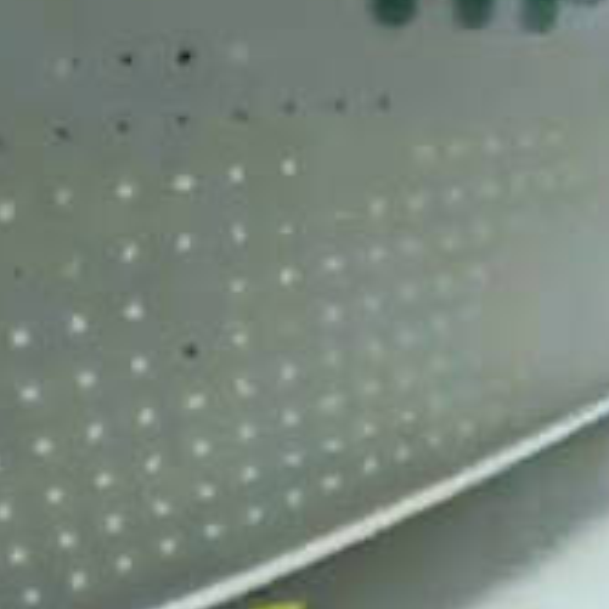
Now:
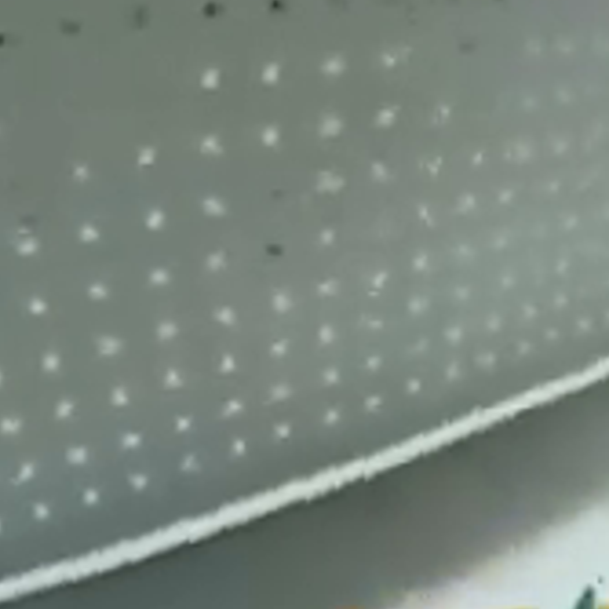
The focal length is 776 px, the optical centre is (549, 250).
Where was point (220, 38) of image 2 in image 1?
[135, 149]
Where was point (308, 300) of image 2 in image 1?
[226, 400]
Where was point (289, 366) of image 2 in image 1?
[212, 464]
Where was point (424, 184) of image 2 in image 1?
[328, 284]
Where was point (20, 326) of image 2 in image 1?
out of view
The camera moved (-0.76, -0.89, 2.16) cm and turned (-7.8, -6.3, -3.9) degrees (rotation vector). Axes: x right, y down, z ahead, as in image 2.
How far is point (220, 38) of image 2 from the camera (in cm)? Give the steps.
Same point in image 1: (135, 149)
Lens distortion: too large to triangulate
Depth ~ 25.2 cm
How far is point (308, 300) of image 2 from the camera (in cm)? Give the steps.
Same point in image 1: (226, 400)
Lens distortion: too large to triangulate
Depth ~ 33.3 cm
